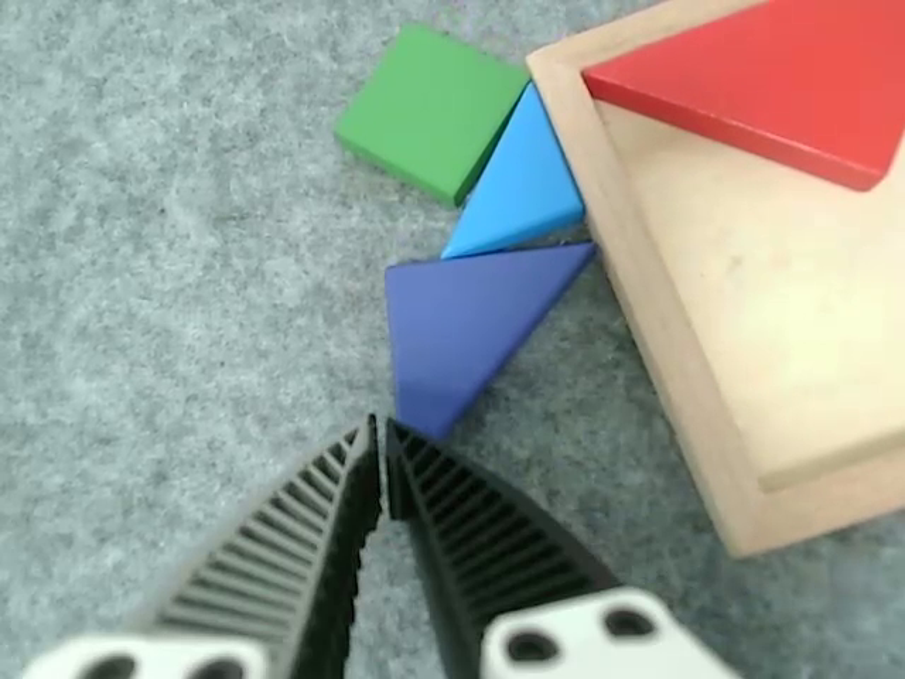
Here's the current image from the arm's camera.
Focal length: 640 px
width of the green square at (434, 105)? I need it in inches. ~1.4 in
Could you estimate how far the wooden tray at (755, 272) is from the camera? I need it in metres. ~0.139 m
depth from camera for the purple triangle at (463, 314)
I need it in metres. ~0.139 m
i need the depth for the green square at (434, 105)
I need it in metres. ~0.151 m
